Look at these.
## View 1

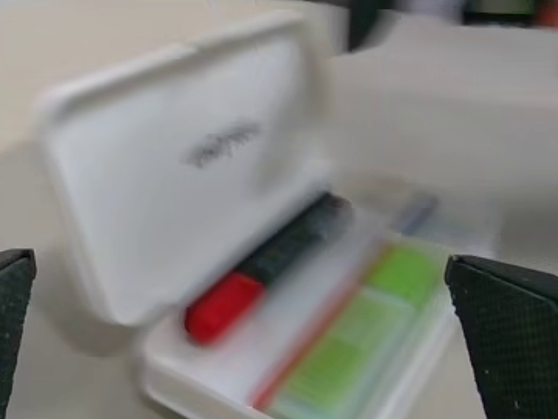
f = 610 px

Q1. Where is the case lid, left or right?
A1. left

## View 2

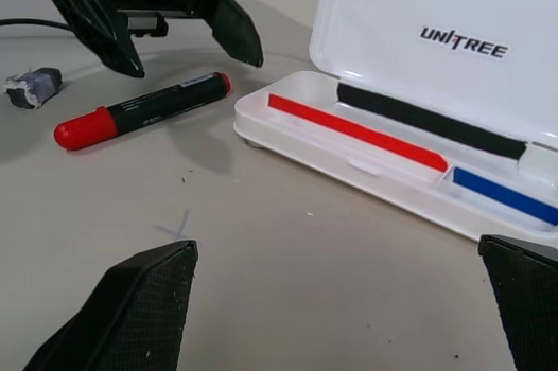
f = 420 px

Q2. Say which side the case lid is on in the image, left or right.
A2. right

